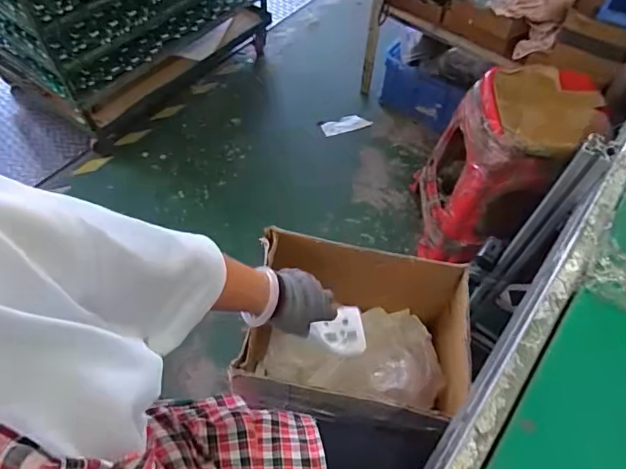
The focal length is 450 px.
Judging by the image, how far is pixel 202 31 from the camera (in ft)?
5.258

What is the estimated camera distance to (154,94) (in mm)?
1600

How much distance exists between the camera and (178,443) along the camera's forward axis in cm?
40.0

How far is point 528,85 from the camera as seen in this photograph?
1073 mm

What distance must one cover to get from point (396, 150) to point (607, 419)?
1.267 metres

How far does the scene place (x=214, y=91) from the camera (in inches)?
68.99

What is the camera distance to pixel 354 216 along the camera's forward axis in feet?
4.657

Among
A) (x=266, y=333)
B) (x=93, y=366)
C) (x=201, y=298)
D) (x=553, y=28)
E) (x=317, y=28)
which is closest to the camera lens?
(x=93, y=366)

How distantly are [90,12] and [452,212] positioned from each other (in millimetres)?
1135

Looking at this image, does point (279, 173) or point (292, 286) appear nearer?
point (292, 286)

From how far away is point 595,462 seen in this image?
1.348ft

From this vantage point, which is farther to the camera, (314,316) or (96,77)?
(96,77)

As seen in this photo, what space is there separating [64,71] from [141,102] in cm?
32.2

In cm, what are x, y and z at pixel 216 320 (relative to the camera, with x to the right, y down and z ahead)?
(-26.9, 24.2, 125.5)

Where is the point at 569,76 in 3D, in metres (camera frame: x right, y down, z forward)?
(0.694, -0.429, 1.217)

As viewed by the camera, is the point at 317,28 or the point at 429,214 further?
the point at 317,28

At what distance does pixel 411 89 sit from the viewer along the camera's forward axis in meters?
1.677

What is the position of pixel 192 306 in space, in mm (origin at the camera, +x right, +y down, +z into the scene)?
(-113, 68, 423)

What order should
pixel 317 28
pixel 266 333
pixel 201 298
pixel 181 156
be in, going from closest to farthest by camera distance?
pixel 201 298, pixel 266 333, pixel 181 156, pixel 317 28

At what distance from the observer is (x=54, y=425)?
212mm

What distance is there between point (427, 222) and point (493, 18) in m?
0.580

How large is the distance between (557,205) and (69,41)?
4.276 ft

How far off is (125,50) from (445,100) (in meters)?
1.096
